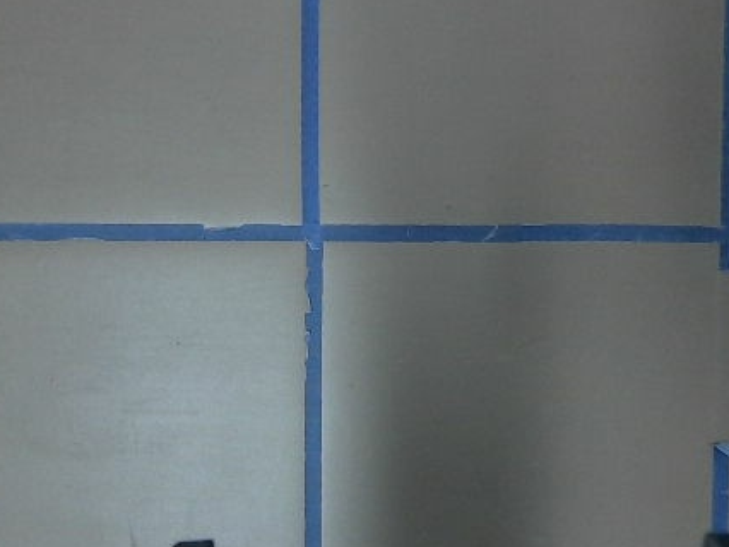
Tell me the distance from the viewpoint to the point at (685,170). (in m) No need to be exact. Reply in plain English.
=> From where the picture was taken, the point at (685,170) is about 0.46 metres away.
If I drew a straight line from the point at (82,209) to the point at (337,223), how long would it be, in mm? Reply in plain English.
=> The vector from the point at (82,209) to the point at (337,223) has a length of 148 millimetres.
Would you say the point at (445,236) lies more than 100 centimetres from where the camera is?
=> no
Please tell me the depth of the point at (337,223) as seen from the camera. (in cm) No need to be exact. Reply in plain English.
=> Measured from the camera, the point at (337,223) is 46 centimetres away.
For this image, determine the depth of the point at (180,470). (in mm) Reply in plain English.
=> Looking through the camera, the point at (180,470) is about 471 millimetres away.
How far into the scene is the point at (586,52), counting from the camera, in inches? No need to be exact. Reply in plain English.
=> The distance between the lens and the point at (586,52) is 18 inches.
